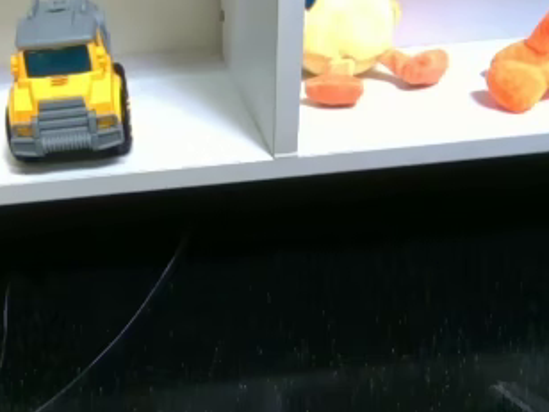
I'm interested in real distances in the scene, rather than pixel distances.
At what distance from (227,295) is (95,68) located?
0.154 m

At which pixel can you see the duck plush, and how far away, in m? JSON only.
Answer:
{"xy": [352, 9], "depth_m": 0.365}

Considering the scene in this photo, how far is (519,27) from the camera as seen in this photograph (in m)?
0.487

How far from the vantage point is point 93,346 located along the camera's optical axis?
0.306m

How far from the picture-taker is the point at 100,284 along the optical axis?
0.353 metres

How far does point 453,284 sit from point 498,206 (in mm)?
107

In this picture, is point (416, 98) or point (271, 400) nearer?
point (271, 400)

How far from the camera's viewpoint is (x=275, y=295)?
35.4 cm

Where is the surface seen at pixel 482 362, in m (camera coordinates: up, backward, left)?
(-0.081, -0.317, -0.105)

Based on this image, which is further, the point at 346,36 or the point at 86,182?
the point at 346,36

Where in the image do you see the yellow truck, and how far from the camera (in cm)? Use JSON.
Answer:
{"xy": [66, 81], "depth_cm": 27.1}

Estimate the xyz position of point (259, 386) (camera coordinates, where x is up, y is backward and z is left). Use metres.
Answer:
(-0.091, -0.292, 0.008)

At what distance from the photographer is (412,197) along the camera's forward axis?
0.460 metres

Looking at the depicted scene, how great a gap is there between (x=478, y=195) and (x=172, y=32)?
26.5cm

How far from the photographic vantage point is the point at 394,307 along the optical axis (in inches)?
13.81

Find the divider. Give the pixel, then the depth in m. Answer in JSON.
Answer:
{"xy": [261, 18], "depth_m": 0.312}

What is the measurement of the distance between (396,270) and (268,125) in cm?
13.5

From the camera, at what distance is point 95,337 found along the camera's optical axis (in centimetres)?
31.3

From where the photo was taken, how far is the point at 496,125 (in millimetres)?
334

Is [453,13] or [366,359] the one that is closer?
[366,359]
